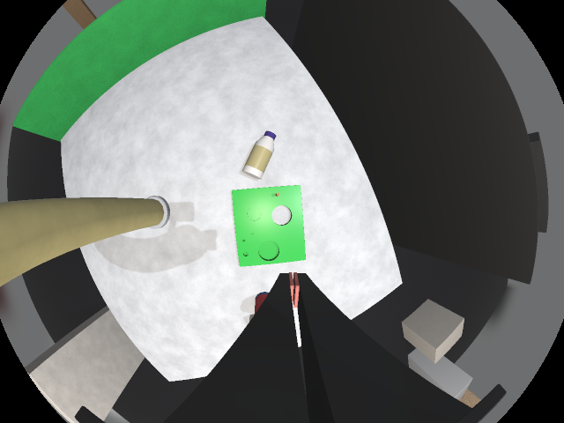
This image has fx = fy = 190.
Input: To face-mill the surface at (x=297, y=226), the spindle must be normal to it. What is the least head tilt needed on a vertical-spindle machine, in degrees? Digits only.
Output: 0
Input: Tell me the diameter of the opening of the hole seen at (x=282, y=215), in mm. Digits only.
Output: 50
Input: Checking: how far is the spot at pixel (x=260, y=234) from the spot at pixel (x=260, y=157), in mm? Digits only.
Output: 188
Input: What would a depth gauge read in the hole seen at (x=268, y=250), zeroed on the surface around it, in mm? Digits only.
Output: 16
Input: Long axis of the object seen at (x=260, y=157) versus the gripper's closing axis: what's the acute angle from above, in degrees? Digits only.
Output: 69
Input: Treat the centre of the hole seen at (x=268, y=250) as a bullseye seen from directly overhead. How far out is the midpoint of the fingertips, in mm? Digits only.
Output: 64
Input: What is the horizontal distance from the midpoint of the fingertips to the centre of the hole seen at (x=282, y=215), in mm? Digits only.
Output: 43
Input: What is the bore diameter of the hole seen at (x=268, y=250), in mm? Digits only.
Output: 54
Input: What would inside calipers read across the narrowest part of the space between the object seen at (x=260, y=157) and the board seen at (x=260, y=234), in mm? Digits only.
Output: 20
